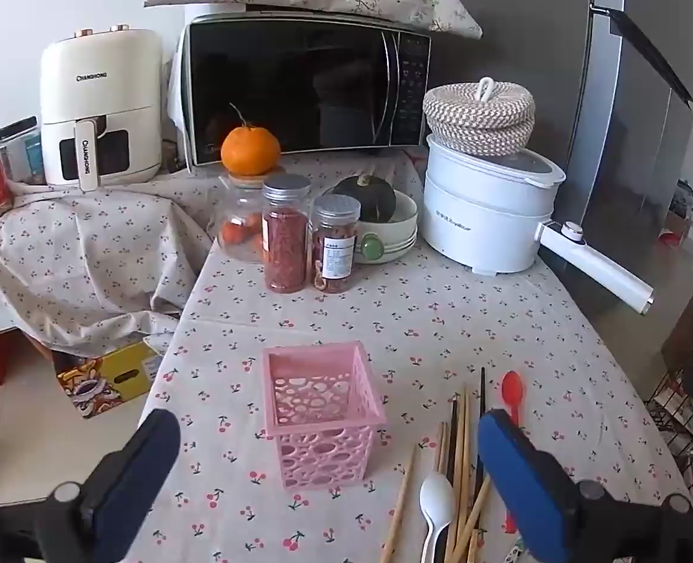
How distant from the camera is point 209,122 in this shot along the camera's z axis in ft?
1.695

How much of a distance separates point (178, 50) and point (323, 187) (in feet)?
1.251

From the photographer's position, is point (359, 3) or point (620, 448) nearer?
point (620, 448)

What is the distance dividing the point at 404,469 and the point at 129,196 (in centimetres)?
57.0

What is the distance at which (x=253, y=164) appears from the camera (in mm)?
469

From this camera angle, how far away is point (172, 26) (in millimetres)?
627

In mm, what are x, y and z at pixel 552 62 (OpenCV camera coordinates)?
(404, -434, 545)

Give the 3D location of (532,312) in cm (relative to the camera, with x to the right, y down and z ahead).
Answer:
(27.5, 4.1, 49.4)

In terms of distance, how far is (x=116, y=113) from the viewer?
476mm

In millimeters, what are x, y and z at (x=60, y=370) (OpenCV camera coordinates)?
(-546, 160, 535)

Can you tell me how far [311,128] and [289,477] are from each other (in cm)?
55.8

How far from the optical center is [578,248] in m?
0.459

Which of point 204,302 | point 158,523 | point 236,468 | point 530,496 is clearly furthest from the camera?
point 204,302

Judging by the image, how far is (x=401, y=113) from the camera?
666 mm

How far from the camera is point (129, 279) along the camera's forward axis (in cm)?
58.5

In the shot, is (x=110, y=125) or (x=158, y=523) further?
(x=110, y=125)

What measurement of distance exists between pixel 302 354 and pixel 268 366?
29 millimetres

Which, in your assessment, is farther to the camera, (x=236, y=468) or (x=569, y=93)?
(x=569, y=93)

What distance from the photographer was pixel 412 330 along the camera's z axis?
44.6cm

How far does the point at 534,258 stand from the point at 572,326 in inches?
5.60

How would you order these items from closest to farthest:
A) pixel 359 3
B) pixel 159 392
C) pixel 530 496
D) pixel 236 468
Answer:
pixel 530 496 → pixel 236 468 → pixel 159 392 → pixel 359 3

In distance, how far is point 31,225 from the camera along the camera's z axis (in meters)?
0.451

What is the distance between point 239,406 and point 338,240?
22.6 centimetres
